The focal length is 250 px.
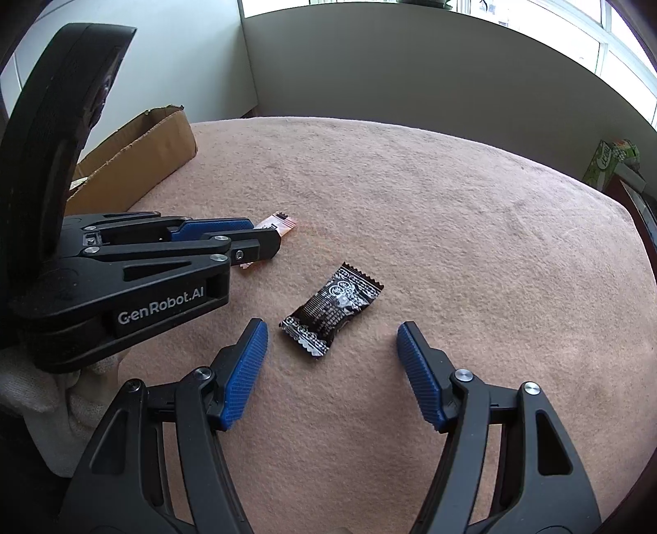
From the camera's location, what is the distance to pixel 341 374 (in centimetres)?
11.0

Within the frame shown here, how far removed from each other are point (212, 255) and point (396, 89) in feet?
2.21

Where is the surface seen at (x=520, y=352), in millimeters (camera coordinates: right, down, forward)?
(105, 51, 103)

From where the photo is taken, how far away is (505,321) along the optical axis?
4.57 inches

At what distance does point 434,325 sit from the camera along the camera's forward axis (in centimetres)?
12.1

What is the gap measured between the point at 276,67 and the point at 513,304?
79.0cm

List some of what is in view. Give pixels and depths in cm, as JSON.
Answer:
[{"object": "black snack packet", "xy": [333, 314], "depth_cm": 12.2}]

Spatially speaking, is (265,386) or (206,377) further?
(265,386)

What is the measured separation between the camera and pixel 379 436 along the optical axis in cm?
9.0

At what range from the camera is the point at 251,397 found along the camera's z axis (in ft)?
0.34

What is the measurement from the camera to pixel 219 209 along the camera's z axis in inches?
7.45

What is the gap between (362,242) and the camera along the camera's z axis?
0.16 metres

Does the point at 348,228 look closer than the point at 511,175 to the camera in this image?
Yes

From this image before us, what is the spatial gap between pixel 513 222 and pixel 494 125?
1.900 ft

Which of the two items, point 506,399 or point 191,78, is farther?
point 191,78

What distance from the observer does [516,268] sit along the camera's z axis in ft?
0.44

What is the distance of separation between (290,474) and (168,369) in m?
0.09

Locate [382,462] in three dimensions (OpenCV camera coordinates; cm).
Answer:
(2.3, 8.9, 8.2)
